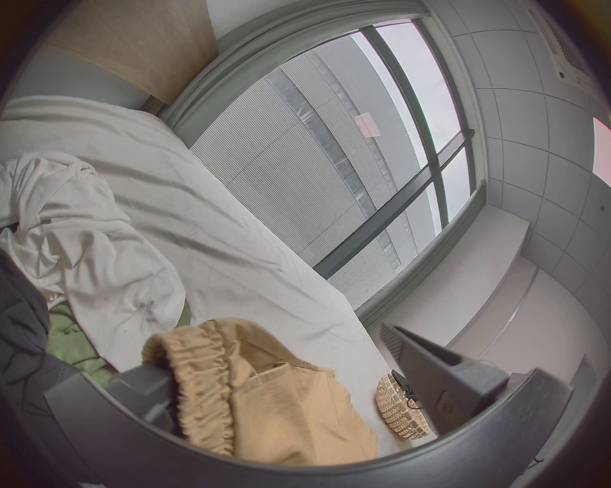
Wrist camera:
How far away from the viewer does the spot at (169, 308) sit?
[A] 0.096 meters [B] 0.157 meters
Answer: B
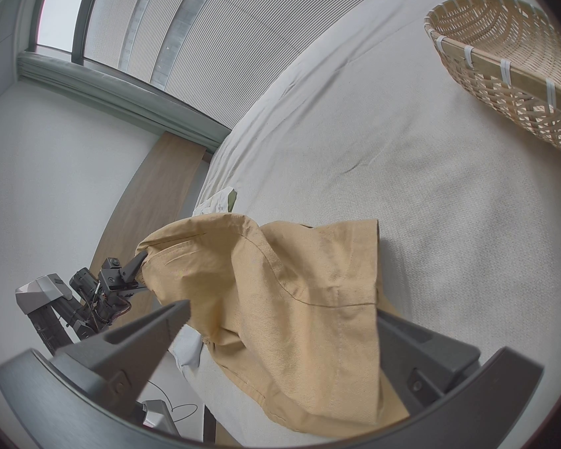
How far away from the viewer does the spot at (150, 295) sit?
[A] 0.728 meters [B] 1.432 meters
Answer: A
